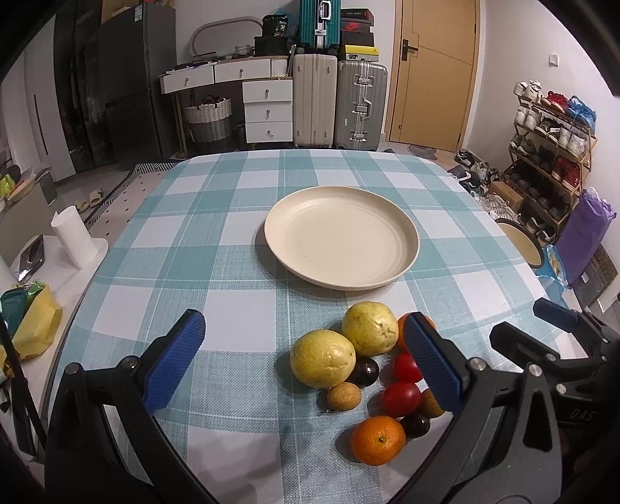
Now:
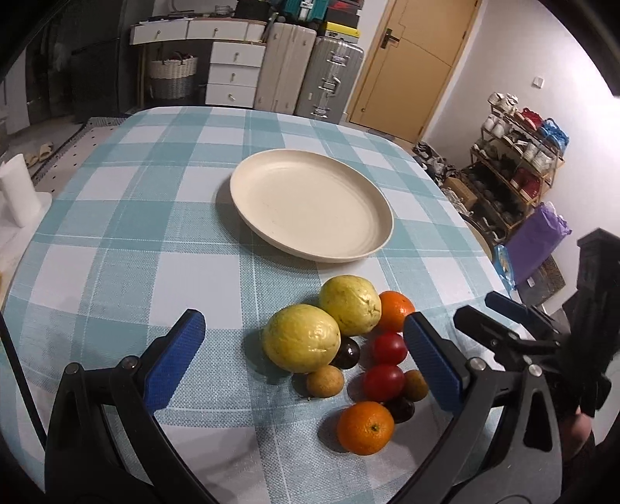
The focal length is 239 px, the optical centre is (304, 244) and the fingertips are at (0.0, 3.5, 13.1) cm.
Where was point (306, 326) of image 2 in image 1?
[320, 348]
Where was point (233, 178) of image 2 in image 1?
[267, 221]
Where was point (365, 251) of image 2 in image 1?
[392, 276]
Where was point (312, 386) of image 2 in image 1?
[330, 400]
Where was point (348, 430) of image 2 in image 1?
[358, 440]
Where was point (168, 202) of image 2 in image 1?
[213, 246]
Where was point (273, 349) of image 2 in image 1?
[295, 367]
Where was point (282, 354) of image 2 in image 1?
[301, 371]
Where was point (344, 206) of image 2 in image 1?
[373, 234]
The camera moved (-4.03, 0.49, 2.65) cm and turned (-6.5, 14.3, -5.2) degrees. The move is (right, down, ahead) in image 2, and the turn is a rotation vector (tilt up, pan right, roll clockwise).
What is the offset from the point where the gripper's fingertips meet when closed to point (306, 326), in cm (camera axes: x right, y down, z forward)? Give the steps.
In image 1: (320, 348)
Lens distortion: small
Without the rotation = (320, 348) rotated by (6.5, -14.3, 5.2) degrees = (252, 317)
Disparity in x = 252 - 306 = -54 px
Pixels from centre = 252 - 304 = -52 px
Depth = (focal length × move right - pixels from centre × move ahead) / disparity = (239 × (-4.03) - (-52) × 2.65) / (-54) = (-963.17 - (-137.8)) / (-54) = -825.37 / (-54) = 15.3 cm
Right of the camera ≈ 0.2 cm
Down from the camera ≈ 5.5 cm
From the fingertips = (right, down, depth) - fingertips = (0.2, 5.5, 15.3) - (0.0, 3.5, 13.1) = (0.2, 2.0, 2.2) cm
If I closed now, would that point be between the fingertips? no
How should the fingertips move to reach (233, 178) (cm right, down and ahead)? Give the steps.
In image 1: (267, 221)
Lens distortion: too large to triangulate
Depth by eye ≈ 27.8 cm
Right of the camera ≈ -8.7 cm
Down from the camera ≈ -8.1 cm
From the fingertips = (right, down, depth) - fingertips = (-8.7, -8.1, 27.8) - (0.0, 3.5, 13.1) = (-8.7, -11.6, 14.7) cm
If I closed now, would that point be between the fingertips? no
